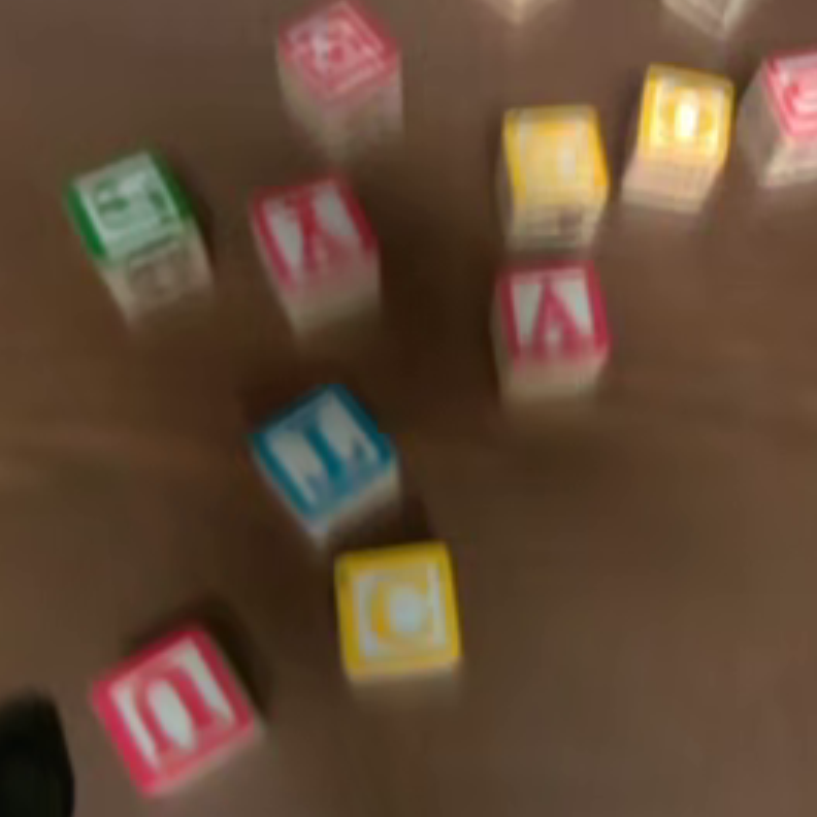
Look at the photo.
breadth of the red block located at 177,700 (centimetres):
3
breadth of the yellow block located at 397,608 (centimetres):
3
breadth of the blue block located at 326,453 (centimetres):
3
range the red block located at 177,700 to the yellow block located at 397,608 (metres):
0.06
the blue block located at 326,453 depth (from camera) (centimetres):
27
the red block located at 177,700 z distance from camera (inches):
10
